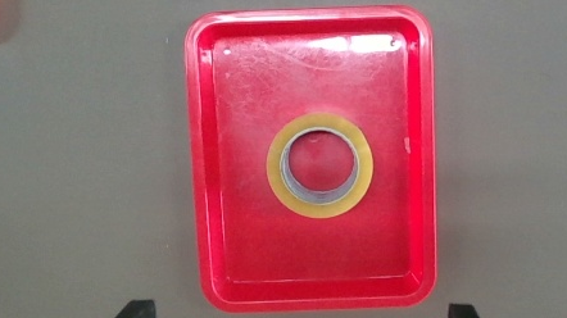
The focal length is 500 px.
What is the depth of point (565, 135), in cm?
57.5
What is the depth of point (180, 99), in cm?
56.9
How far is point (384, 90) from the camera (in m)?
0.568
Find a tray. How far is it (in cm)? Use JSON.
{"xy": [208, 209], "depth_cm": 55.8}
